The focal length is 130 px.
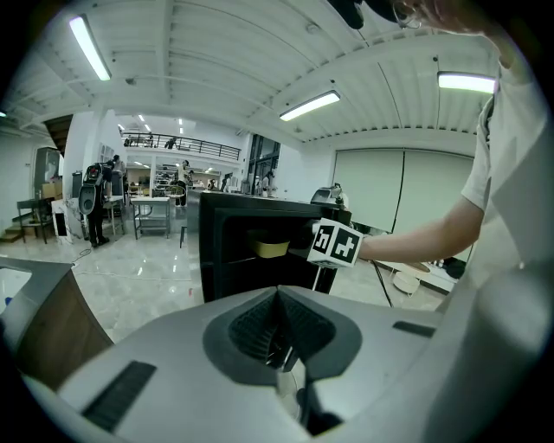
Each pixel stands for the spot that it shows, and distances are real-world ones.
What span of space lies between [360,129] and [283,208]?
11.658ft

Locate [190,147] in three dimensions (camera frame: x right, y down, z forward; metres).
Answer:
(-3.597, -3.109, 4.457)

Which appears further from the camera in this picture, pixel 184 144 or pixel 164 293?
pixel 184 144

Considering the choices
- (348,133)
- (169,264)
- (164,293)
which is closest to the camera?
(164,293)

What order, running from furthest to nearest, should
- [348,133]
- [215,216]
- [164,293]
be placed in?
[348,133] > [164,293] > [215,216]

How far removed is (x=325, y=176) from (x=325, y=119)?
144.1cm

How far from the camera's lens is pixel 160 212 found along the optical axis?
2.216 meters

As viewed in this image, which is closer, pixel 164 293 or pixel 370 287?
pixel 164 293

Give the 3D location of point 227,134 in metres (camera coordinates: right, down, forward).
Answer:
(-2.101, -3.694, 4.737)

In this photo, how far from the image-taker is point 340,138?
288.8 centimetres

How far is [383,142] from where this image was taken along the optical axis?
2139 millimetres

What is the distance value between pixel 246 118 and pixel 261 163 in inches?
85.17

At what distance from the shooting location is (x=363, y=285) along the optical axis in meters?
1.684

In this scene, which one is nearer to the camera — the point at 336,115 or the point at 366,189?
the point at 336,115

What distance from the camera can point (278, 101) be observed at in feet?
6.478

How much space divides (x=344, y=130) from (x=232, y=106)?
2.648 metres

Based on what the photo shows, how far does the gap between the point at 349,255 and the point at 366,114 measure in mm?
3092

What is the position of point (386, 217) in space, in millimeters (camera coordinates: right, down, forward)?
(2442, -91, 2419)

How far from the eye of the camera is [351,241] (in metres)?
0.212

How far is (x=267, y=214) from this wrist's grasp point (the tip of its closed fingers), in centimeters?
15.4

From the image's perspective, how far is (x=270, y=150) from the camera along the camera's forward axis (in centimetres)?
468.6

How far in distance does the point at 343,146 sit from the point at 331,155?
1.229 feet

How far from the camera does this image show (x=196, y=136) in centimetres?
424.6

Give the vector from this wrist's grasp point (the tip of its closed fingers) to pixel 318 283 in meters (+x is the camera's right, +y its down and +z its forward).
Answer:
(0.148, 0.182, 0.349)

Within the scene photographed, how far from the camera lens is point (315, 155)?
3529 mm

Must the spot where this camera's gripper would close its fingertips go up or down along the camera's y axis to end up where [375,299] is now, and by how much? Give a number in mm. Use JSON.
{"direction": "down", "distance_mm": 1008}

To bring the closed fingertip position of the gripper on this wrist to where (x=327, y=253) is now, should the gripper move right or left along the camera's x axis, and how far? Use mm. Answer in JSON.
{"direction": "right", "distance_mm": 76}
